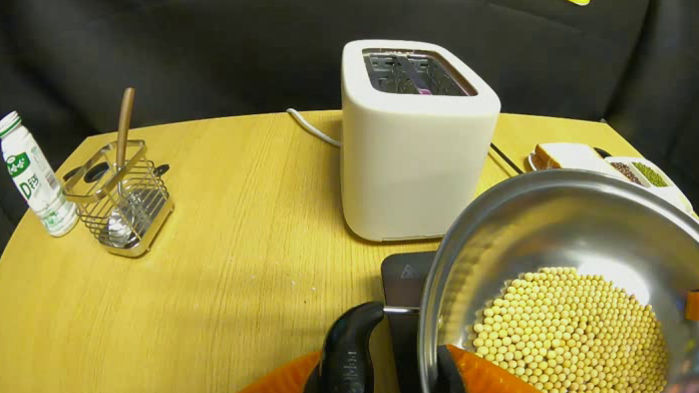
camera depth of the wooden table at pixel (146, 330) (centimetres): 23.8
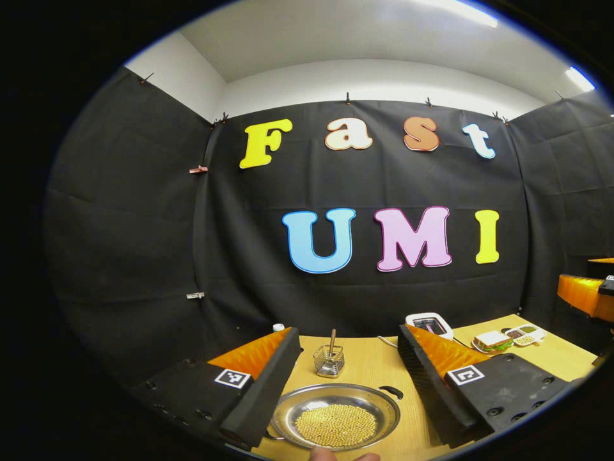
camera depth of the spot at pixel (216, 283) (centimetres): 97.1
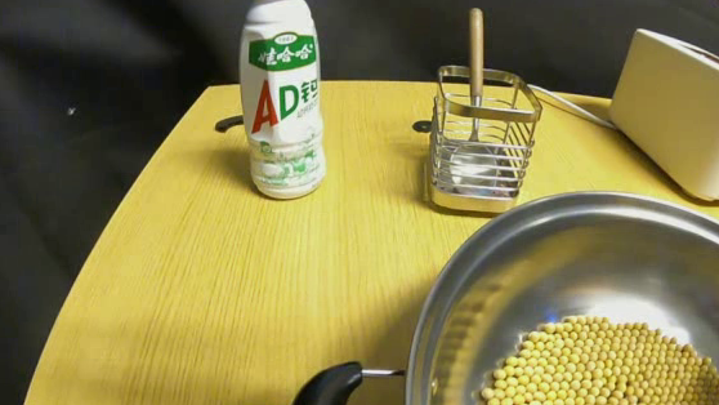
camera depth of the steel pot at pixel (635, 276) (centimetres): 21.9
